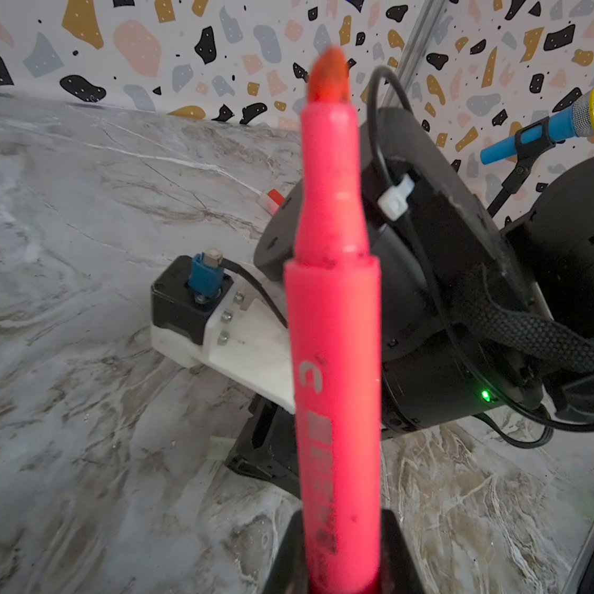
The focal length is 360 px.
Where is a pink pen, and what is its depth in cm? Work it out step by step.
Location: (339, 523)
Edge pixels: (290, 340), (379, 339)
Size in the image = sqrt((379 - 290)^2 + (340 - 339)^2) = 89 px
Actual size: about 1.4 cm
Distance from the camera = focal length * actual size / size in the image = 360 * 1.4 / 89 = 5.7 cm
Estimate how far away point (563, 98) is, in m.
0.585
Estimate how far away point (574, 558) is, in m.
0.344
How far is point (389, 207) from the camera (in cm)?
10.2
